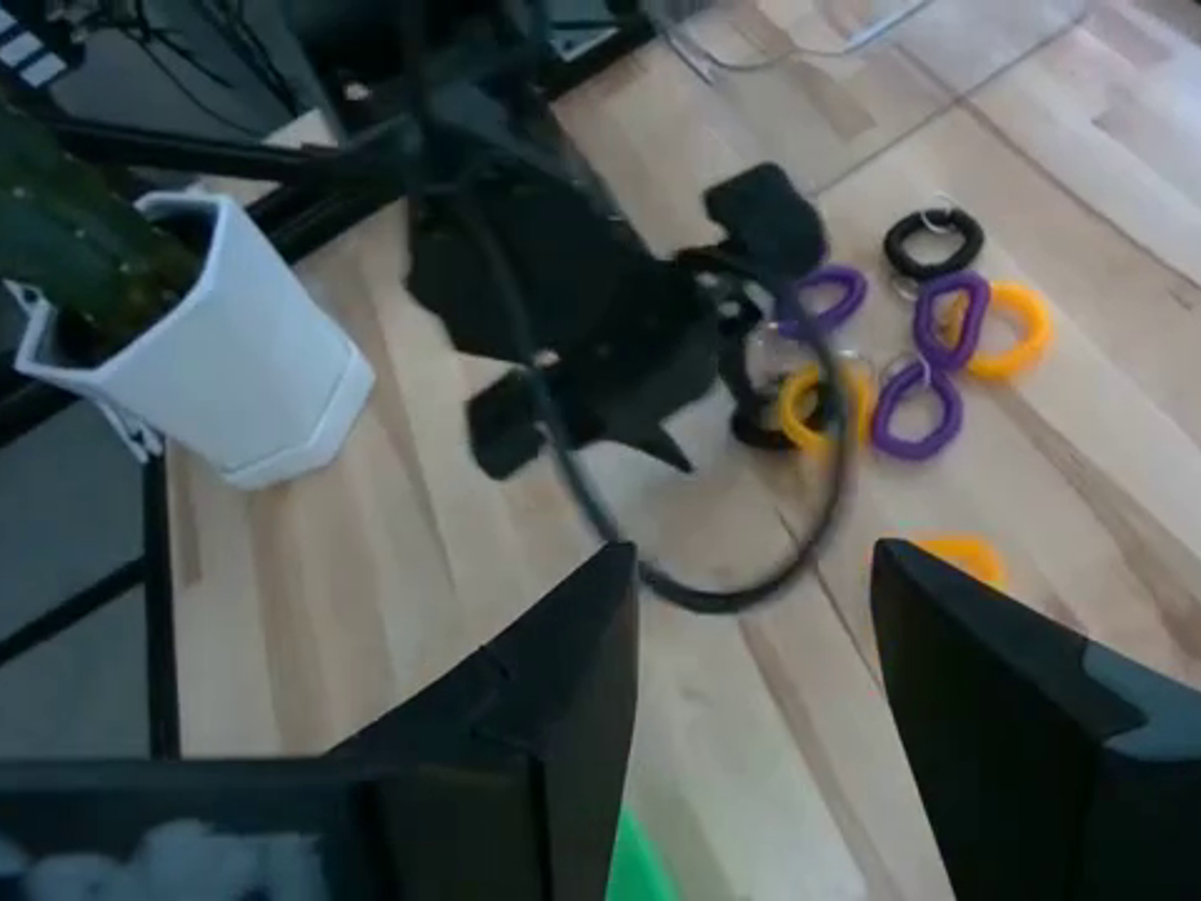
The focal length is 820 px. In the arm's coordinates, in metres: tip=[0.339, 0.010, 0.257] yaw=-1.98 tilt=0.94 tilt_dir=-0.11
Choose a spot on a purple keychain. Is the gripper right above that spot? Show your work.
Purple keychain: at (944, 359)
Spot straight below the gripper: (968, 805)
Offset right in the picture ≈ 0.021 m (measured in the arm's xy plane; from this camera angle, the point appears left of the landing spot)
Offset up in the picture ≈ 0.204 m
Picture right, in the arm's axes = (cos(yaw), sin(yaw)) = (cos(-1.98), sin(-1.98)) = (-0.398, -0.917)
Picture up, in the arm's axes = (-sin(yaw), cos(yaw)) = (0.917, -0.398)
Move = offset right × picture right + offset up × picture up = 0.021 × (-0.398, -0.917) + 0.204 × (0.917, -0.398) = (0.179, -0.100) m
New position = tip + move = (0.339, 0.010) + (0.179, -0.100) = (0.518, -0.090) m
Distance to move = √(0.179² + (-0.100)²) = 0.205 m
Lined up (within 0.02 m)? 0.205 ≥ 0.02, so no
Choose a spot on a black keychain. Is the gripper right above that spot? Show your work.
Black keychain: at (929, 221)
Spot straight below the gripper: (968, 805)
Offset right in the picture ≈ 0.028 m (measured in the arm's xy plane; from this camera angle, the point appears left of the landing spot)
Offset up in the picture ≈ 0.298 m
Picture right, in the arm's axes = (cos(yaw), sin(yaw)) = (cos(-1.98), sin(-1.98)) = (-0.398, -0.917)
Picture up, in the arm's axes = (-sin(yaw), cos(yaw)) = (0.917, -0.398)
Move = offset right × picture right + offset up × picture up = 0.028 × (-0.398, -0.917) + 0.298 × (0.917, -0.398) = (0.262, -0.144) m
New position = tip + move = (0.339, 0.010) + (0.262, -0.144) = (0.601, -0.134) m
Distance to move = √(0.262² + (-0.144)²) = 0.299 m
Lined up (within 0.02 m)? 0.299 ≥ 0.02, so no
